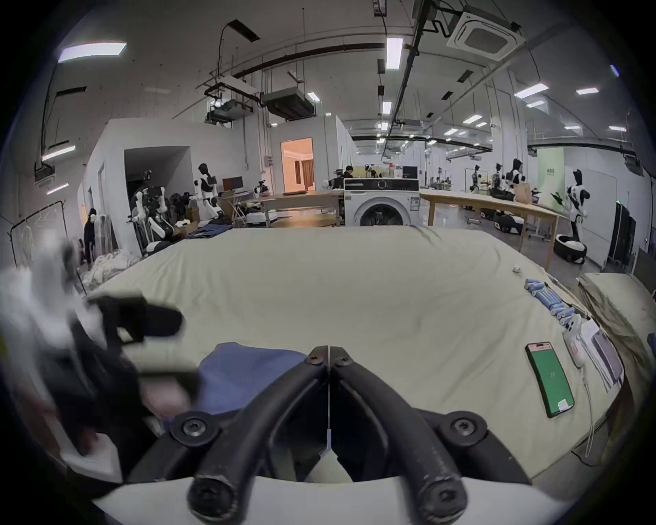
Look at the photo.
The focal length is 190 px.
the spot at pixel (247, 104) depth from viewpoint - 4.294 metres.
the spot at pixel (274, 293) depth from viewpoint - 0.474 metres.
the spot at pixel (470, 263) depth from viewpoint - 0.553 metres.
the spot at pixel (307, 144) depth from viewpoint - 5.783 metres.
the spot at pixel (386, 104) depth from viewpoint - 4.919 metres.
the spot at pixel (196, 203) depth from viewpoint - 4.192 metres.
